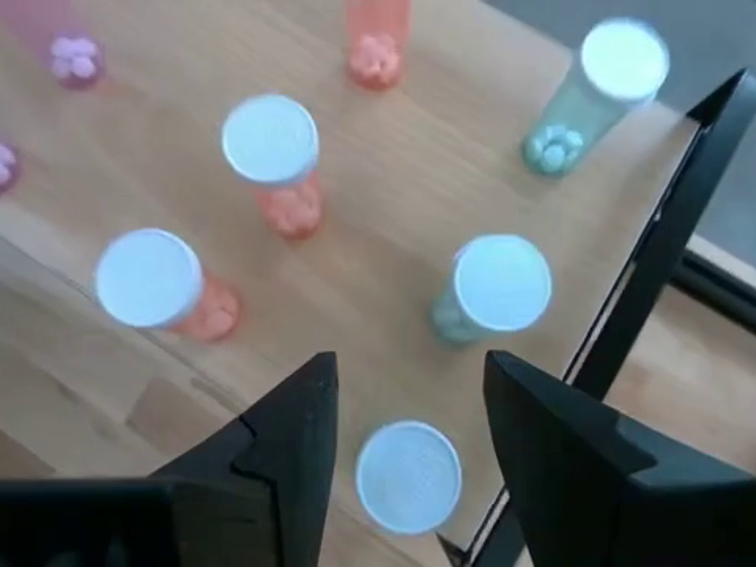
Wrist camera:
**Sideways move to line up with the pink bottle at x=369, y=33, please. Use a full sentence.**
To be in line with the pink bottle at x=369, y=33, the fingertips should slide 1.2 centimetres to the left.

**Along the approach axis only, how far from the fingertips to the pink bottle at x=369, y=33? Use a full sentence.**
The along-axis distance from the fingertips to the pink bottle at x=369, y=33 works out to 11.1 centimetres.

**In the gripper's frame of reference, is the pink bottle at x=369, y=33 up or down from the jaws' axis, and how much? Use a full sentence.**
In the tool frame, the up-or-down offset from the tool line to the pink bottle at x=369, y=33 is 7.6 centimetres up.

